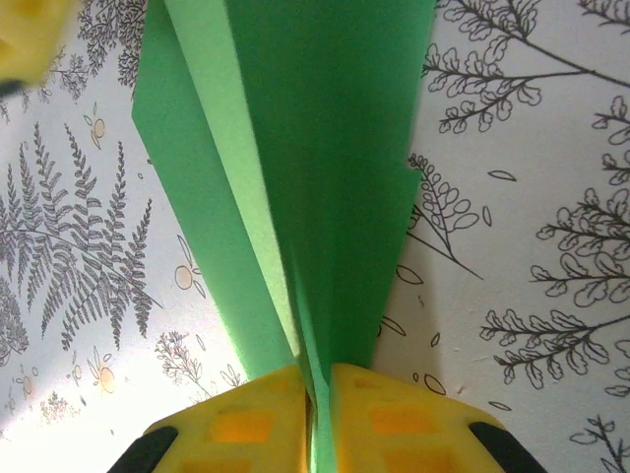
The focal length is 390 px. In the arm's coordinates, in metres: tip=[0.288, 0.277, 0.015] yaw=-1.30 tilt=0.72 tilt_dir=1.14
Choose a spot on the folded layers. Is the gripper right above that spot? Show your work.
Folded layers: pixel (325, 149)
Where the gripper would land: (329, 378)
Offset right in the picture ≈ 0.005 m
Offset up in the picture ≈ 0.055 m
Picture right, in the arm's axes = (cos(yaw), sin(yaw)) = (cos(-1.30), sin(-1.30)) = (0.267, -0.964)
Picture up, in the arm's axes = (-sin(yaw), cos(yaw)) = (0.964, 0.267)
Move = offset right * picture right + offset up * picture up = 0.005 * (0.267, -0.964) + 0.055 * (0.964, 0.267) = (0.054, 0.010) m
Target = tip + move = (0.288, 0.277) + (0.054, 0.010) = (0.342, 0.287) m
Length of the move = sqrt(0.054^2 + 0.010^2) = 0.055 m
Lined up (within 0.02 m)? 0.055 >= 0.02, so no
